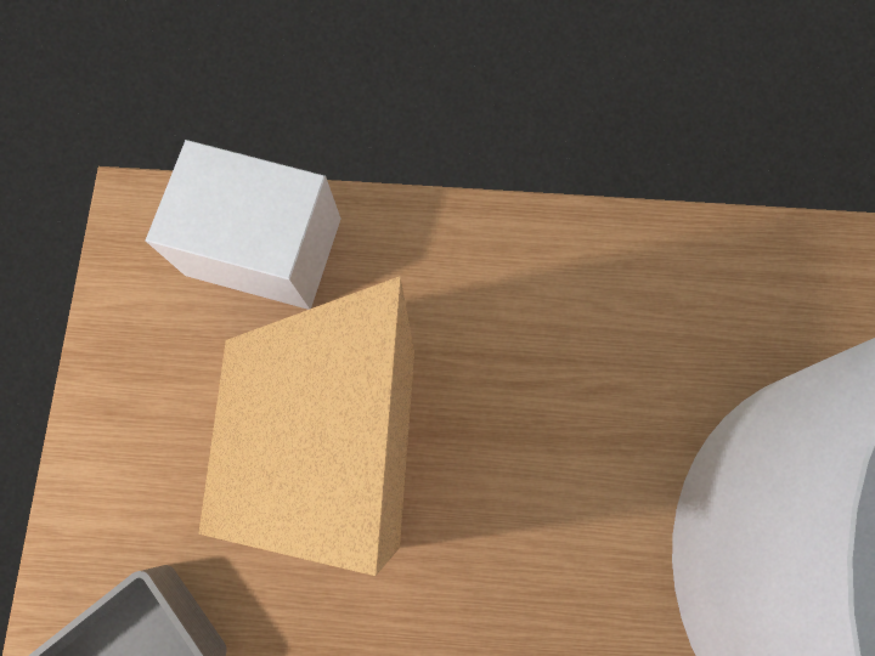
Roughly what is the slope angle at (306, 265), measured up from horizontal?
90 deg.
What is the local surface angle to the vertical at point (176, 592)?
0 deg.
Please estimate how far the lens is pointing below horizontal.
76 deg.
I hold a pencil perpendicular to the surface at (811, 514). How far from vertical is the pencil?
89 deg.
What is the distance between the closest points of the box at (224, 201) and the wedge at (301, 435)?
2.3cm.
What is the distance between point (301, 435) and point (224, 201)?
15.0cm.
